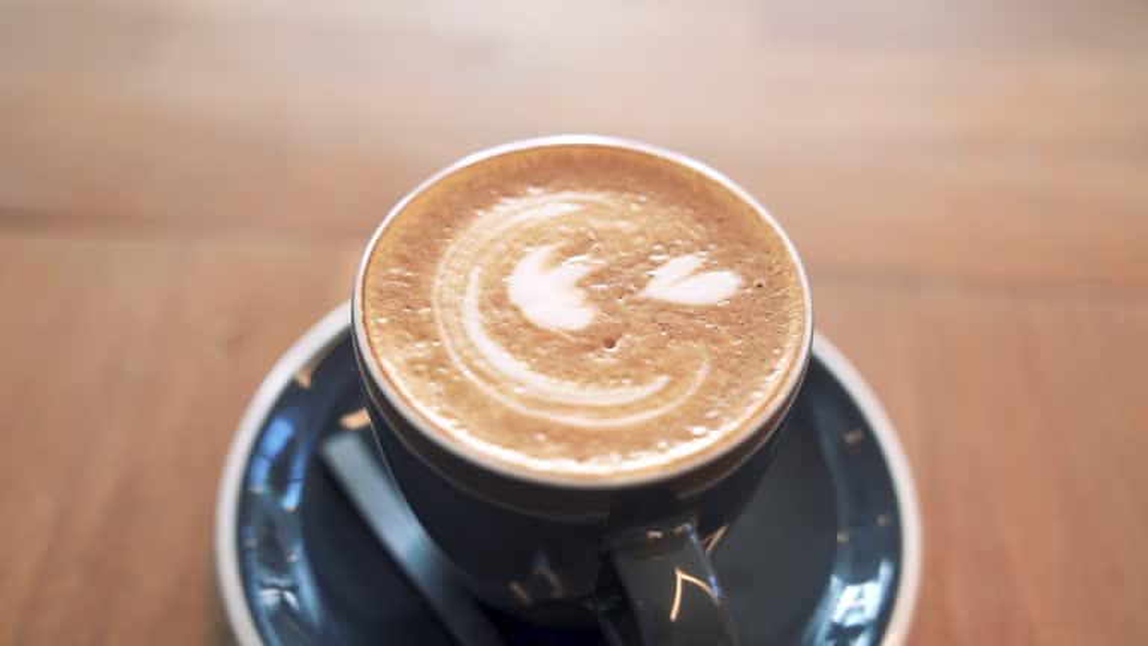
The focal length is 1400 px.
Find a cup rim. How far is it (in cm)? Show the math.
Location: (576, 480)
Endpoints: (352, 305), (809, 350)
Apparent size = sqrt((809 - 352)^2 + (350 - 305)^2) = 459 px
Real size ≈ 9.0 cm
Distance from the camera = focal length * real size / apparent size = 1400 * 9.0 / 459 = 27.5 cm
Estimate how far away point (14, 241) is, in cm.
39.0
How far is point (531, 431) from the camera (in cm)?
27.7
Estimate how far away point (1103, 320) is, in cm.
38.5
